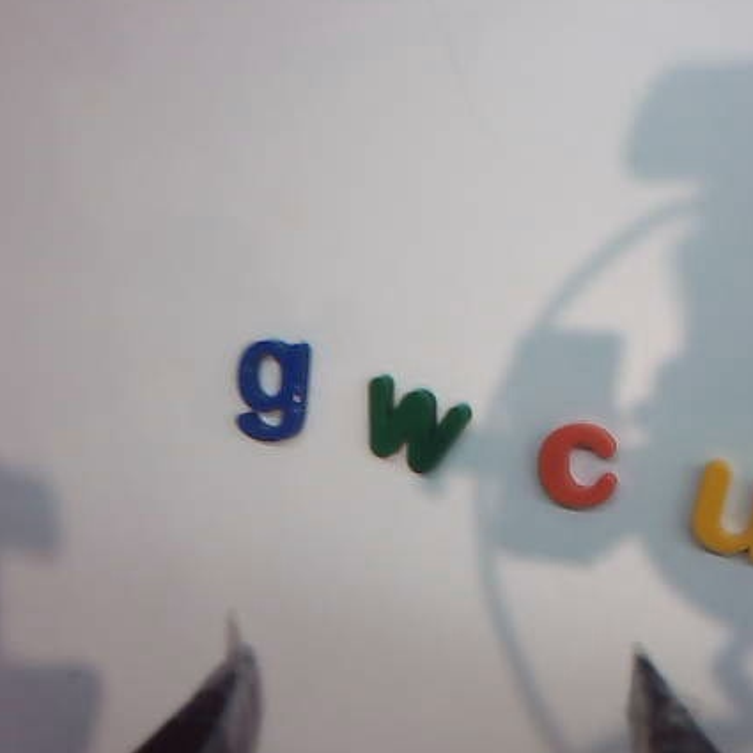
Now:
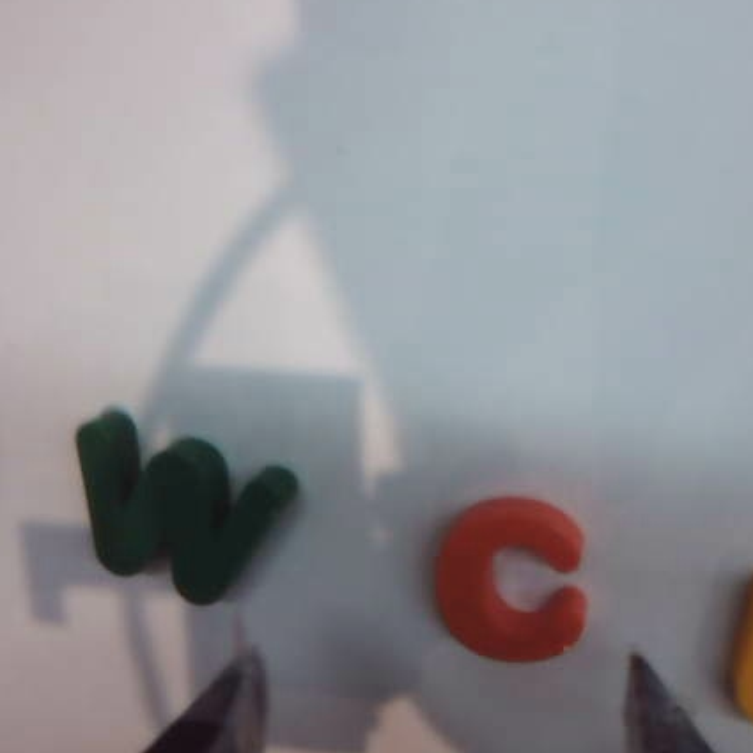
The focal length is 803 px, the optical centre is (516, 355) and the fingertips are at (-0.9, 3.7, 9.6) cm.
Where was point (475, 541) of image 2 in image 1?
[561, 445]
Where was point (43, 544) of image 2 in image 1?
[342, 445]
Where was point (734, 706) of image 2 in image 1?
[692, 537]
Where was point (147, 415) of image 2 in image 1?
[401, 378]
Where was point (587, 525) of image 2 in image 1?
[619, 437]
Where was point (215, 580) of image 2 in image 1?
[428, 462]
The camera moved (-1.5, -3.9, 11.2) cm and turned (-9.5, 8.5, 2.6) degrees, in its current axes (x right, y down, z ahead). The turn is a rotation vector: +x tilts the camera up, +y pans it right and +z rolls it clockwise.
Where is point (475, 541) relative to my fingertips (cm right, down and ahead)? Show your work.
Match in image 1: (561, 445)
Lens distortion: small
Corrected for the turn = (561, 445) rotated by (9.5, -8.5, -2.6) degrees = (442, 312)
Parallax in y = 312 - 541 = -229 px
Pixels from centre = 312 - 355 = -43 px
Depth = (focal length * move down - pixels from centre * move ahead) / parallax = (803 * (-3.9) - (-43) * 11.2) / (-229) = (-3131.7 - (-481.6)) / (-229) = -2650.1 / (-229) = 11.6 cm
Right of the camera = (x - centre x) * depth / focal length = (475 - 516) * 11.6 / 803 = -0.6 cm
Down from the camera = (y - centre y) * depth / focal length = (541 - 355) * 11.6 / 803 = 2.7 cm
From the fingertips = (right, down, depth) - fingertips = (-0.6, 2.7, 11.6) - (-0.9, 3.7, 9.6) = (0.3, -1.0, 2.0) cm
Between the fingers? no
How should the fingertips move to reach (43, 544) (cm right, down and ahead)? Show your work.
Match in image 1: (342, 445)
Lens distortion: small
Corrected for the turn = (342, 445) rotated by (9.5, -8.5, -2.6) degrees = (215, 323)
Parallax in y = 323 - 544 = -221 px
Pixels from centre = 323 - 355 = -32 px
Depth = (focal length * move down - pixels from centre * move ahead) / parallax = (803 * (-3.9) - (-32) * 11.2) / (-221) = (-3131.7 - (-358.4)) / (-221) = -2773.3 / (-221) = 12.5 cm
Right of the camera = (x - centre x) * depth / focal length = (43 - 516) * 12.5 / 803 = -7.4 cm
Down from the camera = (y - centre y) * depth / focal length = (544 - 355) * 12.5 / 803 = 2.9 cm
From the fingertips = (right, down, depth) - fingertips = (-7.4, 2.9, 12.5) - (-0.9, 3.7, 9.6) = (-6.5, -0.8, 2.9) cm
Between the fingers? no
